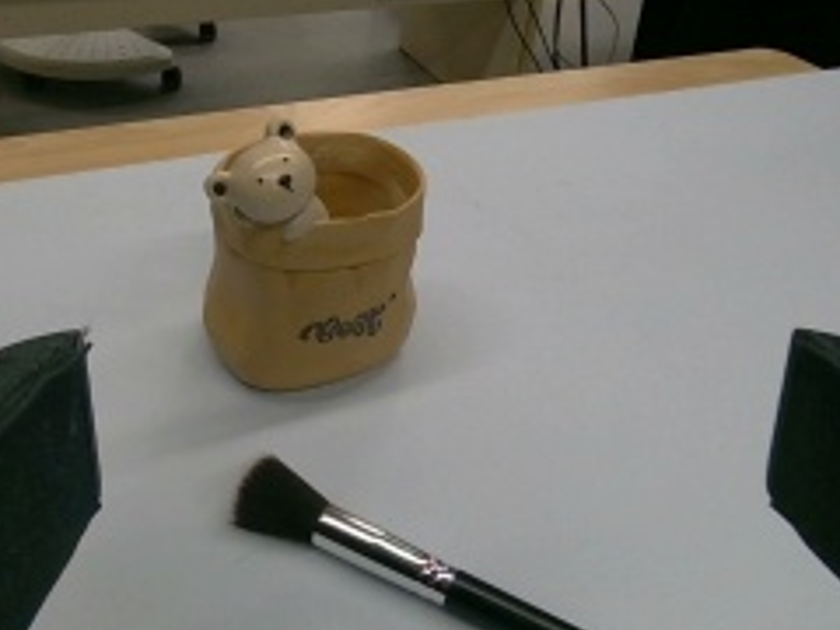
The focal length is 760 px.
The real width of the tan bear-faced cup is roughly 7.1 centimeters.
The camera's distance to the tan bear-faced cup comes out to 25.5 centimeters.
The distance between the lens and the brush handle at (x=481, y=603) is 22.2 centimeters.
